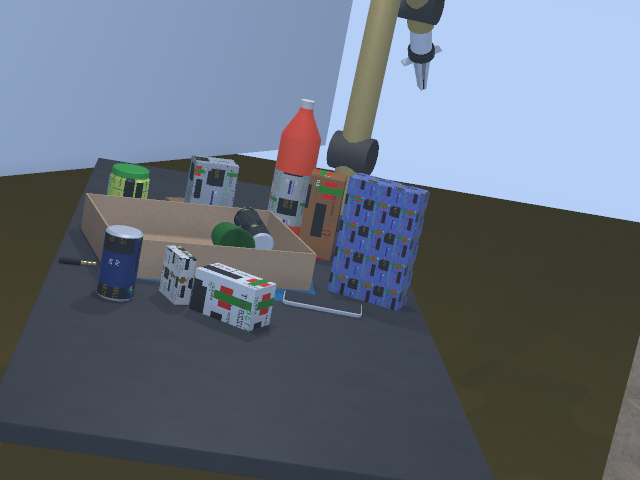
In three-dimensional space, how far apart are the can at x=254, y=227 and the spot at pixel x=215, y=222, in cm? My estimate is 14 centimetres.
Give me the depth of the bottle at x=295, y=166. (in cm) I'd estimate 290 centimetres.
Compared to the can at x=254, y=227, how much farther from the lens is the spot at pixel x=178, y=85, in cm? 392 centimetres, approximately.
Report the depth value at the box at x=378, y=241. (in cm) Somewhere near 260 centimetres.
